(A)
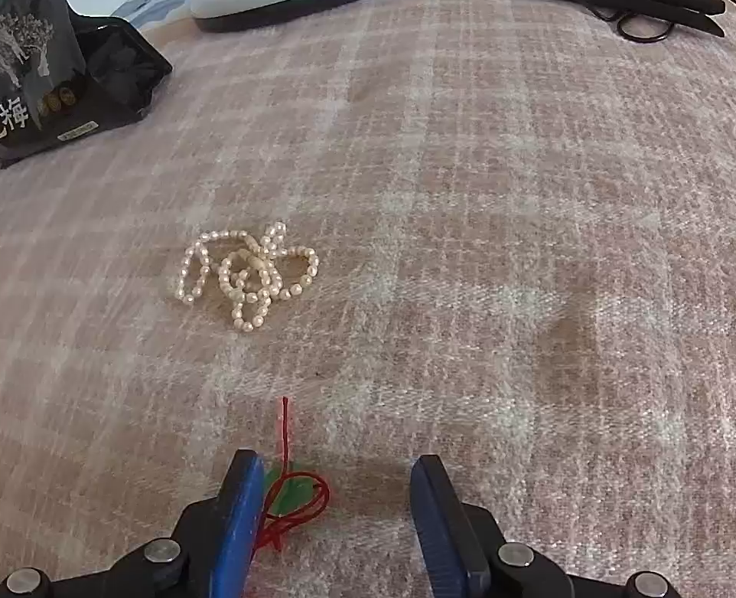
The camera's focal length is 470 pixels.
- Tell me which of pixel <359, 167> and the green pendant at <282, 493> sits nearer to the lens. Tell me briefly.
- I'd say the green pendant at <282, 493>.
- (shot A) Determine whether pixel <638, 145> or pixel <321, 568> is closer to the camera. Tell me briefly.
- That's pixel <321, 568>.
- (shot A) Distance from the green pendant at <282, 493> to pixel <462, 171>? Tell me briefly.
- Roughly 0.139 m.
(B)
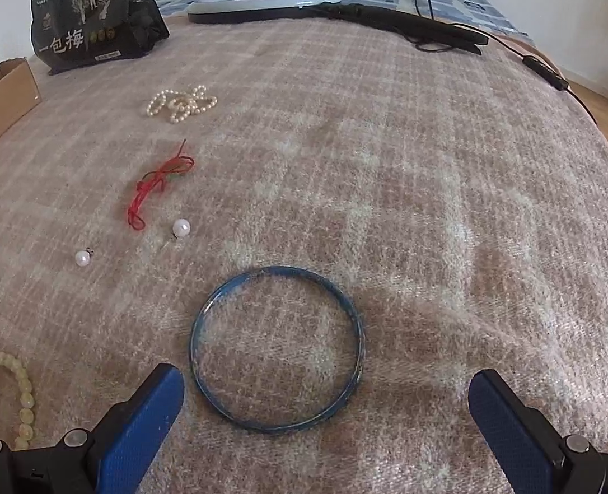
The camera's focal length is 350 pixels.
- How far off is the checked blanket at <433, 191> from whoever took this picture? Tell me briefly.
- It's 0.177 m away.
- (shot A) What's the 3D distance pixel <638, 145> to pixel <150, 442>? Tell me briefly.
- About 0.232 m apart.
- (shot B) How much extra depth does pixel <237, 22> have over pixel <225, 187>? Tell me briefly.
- About 0.220 m further away.
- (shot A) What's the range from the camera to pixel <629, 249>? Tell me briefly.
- 0.149 m or so.
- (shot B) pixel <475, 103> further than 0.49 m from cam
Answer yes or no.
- No
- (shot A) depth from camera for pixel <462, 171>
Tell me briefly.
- 0.186 m or so.
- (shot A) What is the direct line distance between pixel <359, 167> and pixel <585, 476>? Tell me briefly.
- They're about 0.151 m apart.
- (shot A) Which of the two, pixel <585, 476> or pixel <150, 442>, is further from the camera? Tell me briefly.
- Farther: pixel <150, 442>
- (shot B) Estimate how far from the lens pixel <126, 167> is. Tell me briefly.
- 0.203 m, roughly.
